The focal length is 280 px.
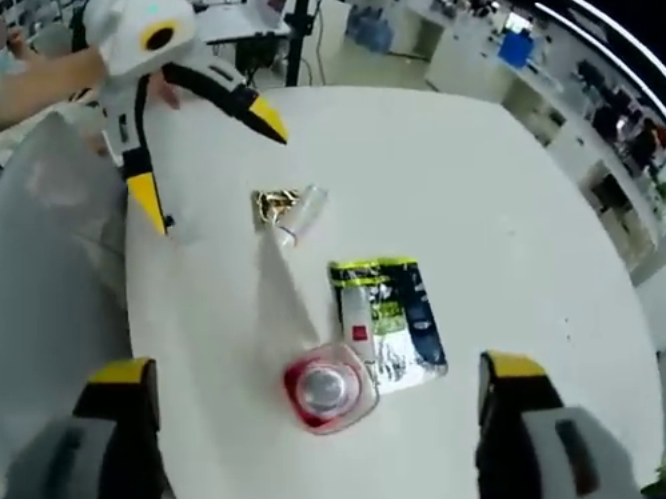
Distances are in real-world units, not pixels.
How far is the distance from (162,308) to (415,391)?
0.287 metres

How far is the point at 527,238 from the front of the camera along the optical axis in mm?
442

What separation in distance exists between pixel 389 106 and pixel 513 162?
35.4 centimetres

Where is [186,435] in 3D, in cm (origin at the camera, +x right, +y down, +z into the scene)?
(-13.5, 18.0, 19.5)

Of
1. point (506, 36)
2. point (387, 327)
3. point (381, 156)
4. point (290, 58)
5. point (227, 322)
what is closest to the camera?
point (227, 322)

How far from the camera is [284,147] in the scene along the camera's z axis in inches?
16.76

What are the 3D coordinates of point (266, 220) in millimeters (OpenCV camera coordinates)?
(-83, -36, 342)

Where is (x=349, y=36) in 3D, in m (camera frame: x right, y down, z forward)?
(0.246, -2.689, 2.803)

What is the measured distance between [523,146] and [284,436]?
0.925 m

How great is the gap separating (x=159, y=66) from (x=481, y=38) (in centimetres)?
310.2

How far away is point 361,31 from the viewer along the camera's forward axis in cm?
263.7

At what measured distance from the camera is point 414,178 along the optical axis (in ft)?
1.474

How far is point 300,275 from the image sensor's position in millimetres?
315

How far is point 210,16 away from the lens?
47.9 cm

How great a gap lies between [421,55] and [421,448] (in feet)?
12.941

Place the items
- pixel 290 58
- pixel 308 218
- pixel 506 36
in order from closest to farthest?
pixel 308 218 → pixel 290 58 → pixel 506 36

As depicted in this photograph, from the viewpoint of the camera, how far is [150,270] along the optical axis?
274mm

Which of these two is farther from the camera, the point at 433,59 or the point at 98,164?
the point at 433,59

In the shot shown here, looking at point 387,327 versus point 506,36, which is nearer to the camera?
point 387,327

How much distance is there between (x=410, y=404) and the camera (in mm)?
258

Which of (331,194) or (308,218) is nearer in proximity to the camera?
(308,218)

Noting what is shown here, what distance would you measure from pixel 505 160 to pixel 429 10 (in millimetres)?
3209

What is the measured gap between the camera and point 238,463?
7.64 inches
